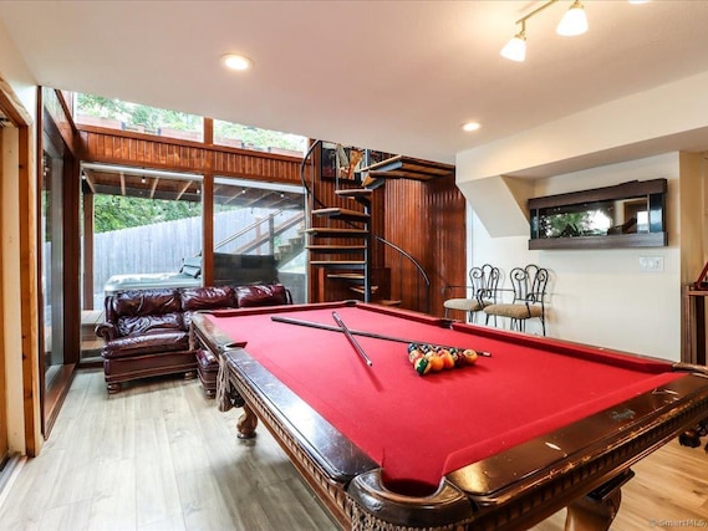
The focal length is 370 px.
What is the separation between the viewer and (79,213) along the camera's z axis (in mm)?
4390

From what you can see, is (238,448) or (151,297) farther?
(151,297)

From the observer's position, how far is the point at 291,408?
110 centimetres

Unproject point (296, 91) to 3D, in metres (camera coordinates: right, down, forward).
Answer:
(-0.40, -1.24, 2.65)

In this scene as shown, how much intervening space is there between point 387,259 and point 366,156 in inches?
75.7

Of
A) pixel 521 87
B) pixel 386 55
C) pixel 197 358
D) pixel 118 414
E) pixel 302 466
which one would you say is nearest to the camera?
pixel 302 466

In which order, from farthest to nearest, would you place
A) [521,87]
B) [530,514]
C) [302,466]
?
[521,87] > [302,466] > [530,514]

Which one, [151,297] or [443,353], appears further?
[151,297]

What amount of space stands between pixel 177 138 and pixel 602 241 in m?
5.10

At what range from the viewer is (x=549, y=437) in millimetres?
899

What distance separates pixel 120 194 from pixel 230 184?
1381 mm

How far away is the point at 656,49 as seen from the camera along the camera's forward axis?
2.07 metres

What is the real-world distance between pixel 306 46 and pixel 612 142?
7.92 ft

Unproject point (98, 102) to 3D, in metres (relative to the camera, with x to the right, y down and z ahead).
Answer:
(-3.06, -1.96, 4.52)

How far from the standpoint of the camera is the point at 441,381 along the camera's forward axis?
141 centimetres

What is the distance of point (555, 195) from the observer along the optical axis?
3849 mm

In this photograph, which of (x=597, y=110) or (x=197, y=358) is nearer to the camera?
(x=597, y=110)

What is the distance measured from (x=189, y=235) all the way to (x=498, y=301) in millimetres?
4239

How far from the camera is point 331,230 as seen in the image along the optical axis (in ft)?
15.7

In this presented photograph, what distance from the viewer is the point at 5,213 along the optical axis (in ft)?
7.45

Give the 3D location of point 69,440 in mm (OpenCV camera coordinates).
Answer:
(-2017, 1244, 2675)

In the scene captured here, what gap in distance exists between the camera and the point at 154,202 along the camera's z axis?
5027mm

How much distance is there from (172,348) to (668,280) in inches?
185
